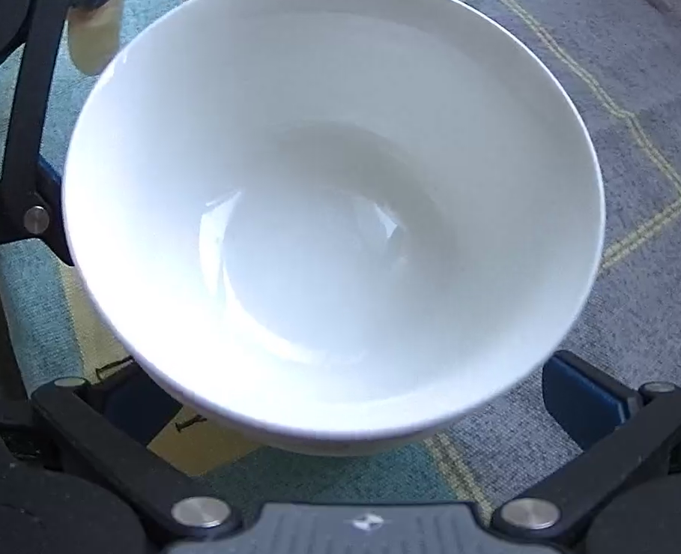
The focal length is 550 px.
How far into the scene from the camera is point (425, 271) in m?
0.134

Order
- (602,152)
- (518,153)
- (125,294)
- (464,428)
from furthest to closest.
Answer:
(602,152) > (464,428) > (518,153) > (125,294)

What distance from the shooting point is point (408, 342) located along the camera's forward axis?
12.5 centimetres

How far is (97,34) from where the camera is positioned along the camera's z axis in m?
0.172

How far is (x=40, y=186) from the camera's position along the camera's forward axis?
0.426 feet

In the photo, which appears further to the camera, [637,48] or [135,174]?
[637,48]

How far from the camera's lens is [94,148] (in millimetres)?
99

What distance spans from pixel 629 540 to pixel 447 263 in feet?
0.294

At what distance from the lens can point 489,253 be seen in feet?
0.411

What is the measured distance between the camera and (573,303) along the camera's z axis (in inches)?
3.80

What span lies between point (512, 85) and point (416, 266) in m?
0.049

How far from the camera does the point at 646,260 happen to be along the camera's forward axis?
0.654ft

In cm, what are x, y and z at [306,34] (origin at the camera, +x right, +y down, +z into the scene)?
(-0.9, -5.8, 12.5)

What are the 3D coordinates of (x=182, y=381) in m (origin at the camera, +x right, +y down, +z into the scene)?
(-0.025, 0.017, 0.086)

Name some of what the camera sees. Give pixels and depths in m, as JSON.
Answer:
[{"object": "top bowl", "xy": [333, 224], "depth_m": 0.138}]

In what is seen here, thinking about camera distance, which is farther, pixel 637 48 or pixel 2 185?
pixel 637 48

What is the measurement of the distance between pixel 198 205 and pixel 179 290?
23 mm
